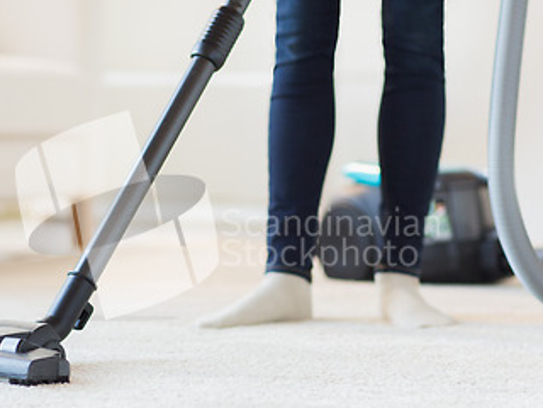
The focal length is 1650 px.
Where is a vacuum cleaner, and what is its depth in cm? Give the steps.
Position in the image: (442, 238)
Endpoints: (319, 225), (496, 233)
Apparent span = √((496 − 319)² + (233 − 225)²) = 177 px
True span ≈ 36.4 cm
Distance = focal length × true span ÷ apparent span = 1650 × 36.4 ÷ 177 = 339.3 cm
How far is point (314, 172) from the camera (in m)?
2.715
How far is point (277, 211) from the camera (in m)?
2.733
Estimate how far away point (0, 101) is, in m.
3.447
